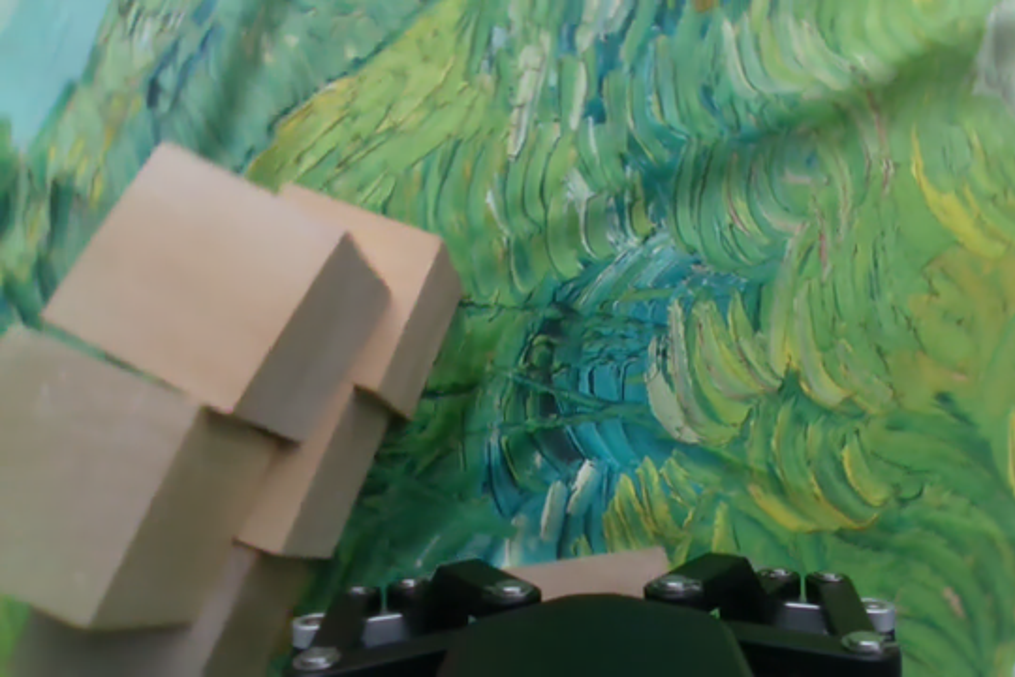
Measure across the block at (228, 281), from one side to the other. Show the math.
Physical span: about 5.8 cm
Edge pixels: (175, 386), (272, 195)
Span in the image = sqrt((272 - 175)^2 + (386 - 195)^2) = 214 px
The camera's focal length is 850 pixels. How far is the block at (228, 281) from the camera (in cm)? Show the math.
Distance = focal length * physical span / span in the image = 850 * 5.8 / 214 = 23.0 cm
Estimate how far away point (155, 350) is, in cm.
22.5
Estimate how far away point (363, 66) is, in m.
0.38
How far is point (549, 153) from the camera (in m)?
0.37
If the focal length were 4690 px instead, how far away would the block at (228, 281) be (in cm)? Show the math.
Distance = focal length * physical span / span in the image = 4690 * 5.8 / 214 = 127.1 cm
